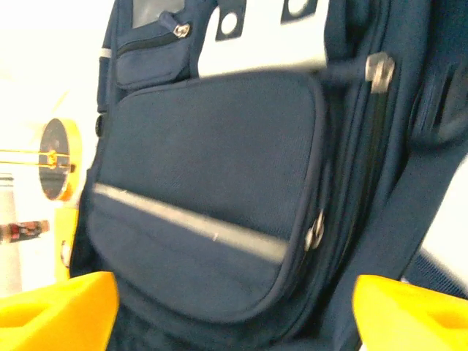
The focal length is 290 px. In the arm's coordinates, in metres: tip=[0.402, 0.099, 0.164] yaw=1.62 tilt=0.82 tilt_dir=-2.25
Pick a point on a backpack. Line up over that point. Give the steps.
Backpack: pixel (247, 179)
Spot straight below the gripper: (331, 253)
Gap right in the picture ≈ -0.049 m
Gap up in the picture ≈ 0.042 m
Picture right, in the arm's axes = (cos(yaw), sin(yaw)) = (cos(1.62), sin(1.62)) = (-0.049, 0.999)
Picture up, in the arm's axes = (-sin(yaw), cos(yaw)) = (-0.999, -0.049)
Move = gap right × picture right + gap up × picture up = -0.049 × (-0.049, 0.999) + 0.042 × (-0.999, -0.049) = (-0.040, -0.051) m
Goal = tip + move = (0.402, 0.099) + (-0.040, -0.051) = (0.362, 0.048) m
Distance to move = √((-0.040)² + (-0.051)²) = 0.065 m
Lined up before moving (within 0.02 m)? 0.065 ≥ 0.02, so no
